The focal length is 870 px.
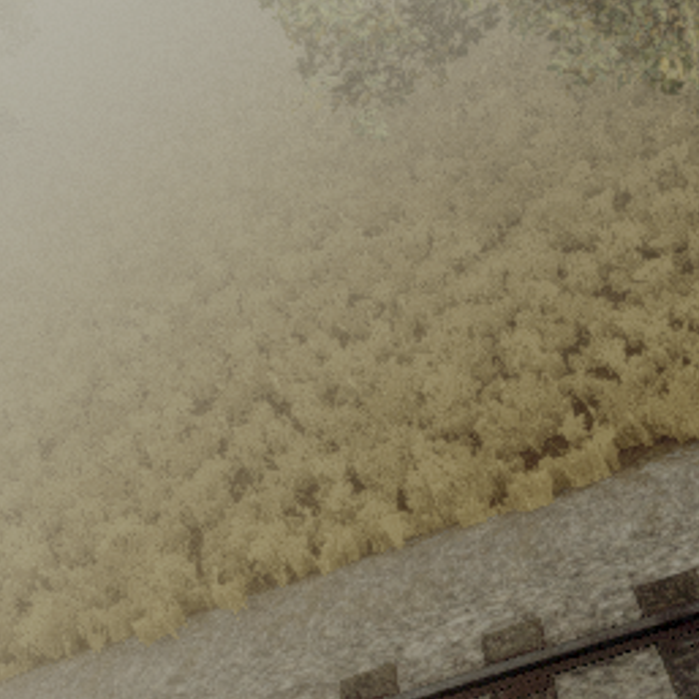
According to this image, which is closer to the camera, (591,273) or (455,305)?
(591,273)

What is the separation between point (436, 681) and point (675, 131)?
9.49 m

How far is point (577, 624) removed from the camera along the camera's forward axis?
25.8ft

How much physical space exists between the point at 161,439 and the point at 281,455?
2798mm

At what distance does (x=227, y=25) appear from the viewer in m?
34.9

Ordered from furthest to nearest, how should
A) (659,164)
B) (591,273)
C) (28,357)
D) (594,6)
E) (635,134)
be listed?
1. (28,357)
2. (635,134)
3. (659,164)
4. (591,273)
5. (594,6)

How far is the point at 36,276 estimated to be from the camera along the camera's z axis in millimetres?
21380

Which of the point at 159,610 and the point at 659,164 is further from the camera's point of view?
the point at 659,164

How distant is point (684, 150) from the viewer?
43.2ft

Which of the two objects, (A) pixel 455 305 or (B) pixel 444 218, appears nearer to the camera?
(A) pixel 455 305

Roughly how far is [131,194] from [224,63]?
1014 centimetres

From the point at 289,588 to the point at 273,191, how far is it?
11.2 m

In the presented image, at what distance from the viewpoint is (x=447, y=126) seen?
59.6 feet

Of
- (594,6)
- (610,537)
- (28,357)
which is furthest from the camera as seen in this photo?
(28,357)

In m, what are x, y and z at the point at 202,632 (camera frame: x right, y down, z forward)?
(-1.64, 3.06, 9.86)

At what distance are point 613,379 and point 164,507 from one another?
20.6ft

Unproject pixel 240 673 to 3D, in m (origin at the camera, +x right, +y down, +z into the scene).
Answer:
(-1.13, 3.25, 9.18)

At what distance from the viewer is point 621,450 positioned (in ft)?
32.8

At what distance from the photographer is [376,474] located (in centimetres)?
1101

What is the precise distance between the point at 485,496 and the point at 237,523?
3.13 meters

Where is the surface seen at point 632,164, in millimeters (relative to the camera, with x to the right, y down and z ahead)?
(4513, -3025, 13906)

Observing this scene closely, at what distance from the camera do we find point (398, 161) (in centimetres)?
1797

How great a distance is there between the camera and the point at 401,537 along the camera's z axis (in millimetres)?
9830
